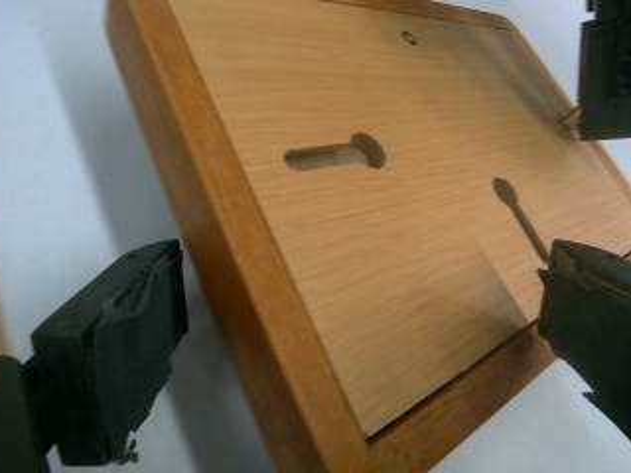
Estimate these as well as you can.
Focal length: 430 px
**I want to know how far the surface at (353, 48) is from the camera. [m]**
0.109 m

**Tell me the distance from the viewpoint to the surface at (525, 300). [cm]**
10.4 cm

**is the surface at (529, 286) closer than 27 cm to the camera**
yes

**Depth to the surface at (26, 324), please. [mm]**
94 mm

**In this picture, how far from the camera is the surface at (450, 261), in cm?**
9.4 cm

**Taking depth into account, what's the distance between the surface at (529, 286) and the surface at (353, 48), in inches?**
3.1 in

